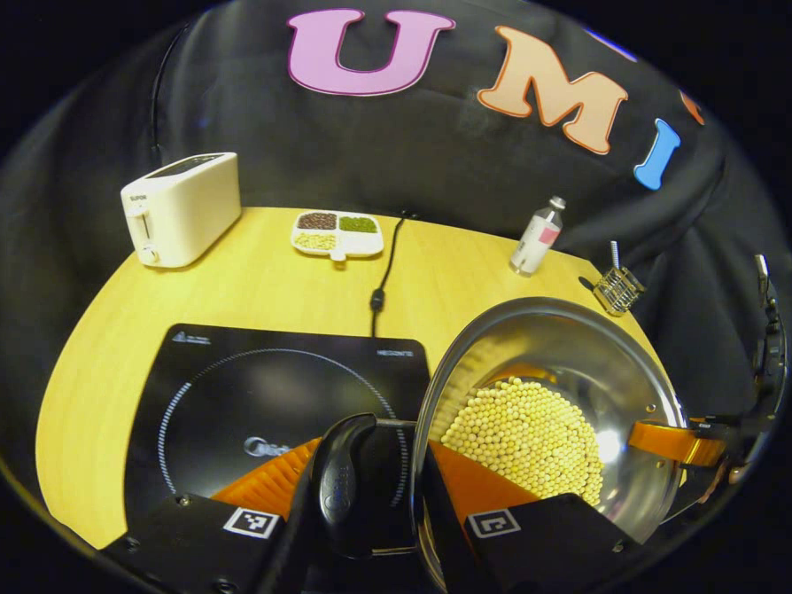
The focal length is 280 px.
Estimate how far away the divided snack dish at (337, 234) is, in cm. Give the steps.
Physical size ≈ 16.0 cm
Edges: (291, 235), (383, 235)
Size in pixels = 383 - 291 = 92 px
Depth = focal length * physical size / size in pixels = 280 * 16.0 / 92 = 48.7 cm
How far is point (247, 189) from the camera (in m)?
0.533
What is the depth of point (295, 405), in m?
0.216
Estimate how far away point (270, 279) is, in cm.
38.7
